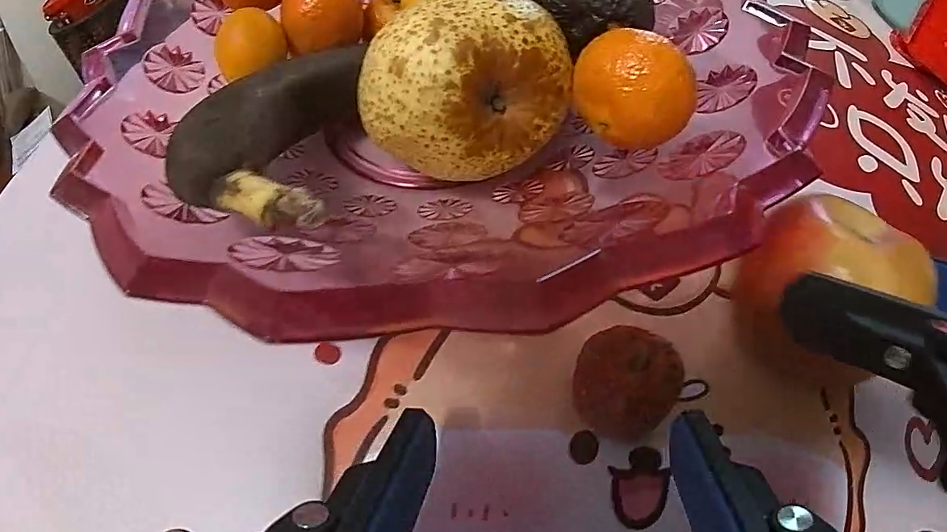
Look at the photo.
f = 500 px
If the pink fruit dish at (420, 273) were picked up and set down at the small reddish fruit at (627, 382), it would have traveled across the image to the right.
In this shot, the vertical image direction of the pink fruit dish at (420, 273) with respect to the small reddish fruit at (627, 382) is up.
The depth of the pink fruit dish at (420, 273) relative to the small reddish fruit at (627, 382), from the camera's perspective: closer.
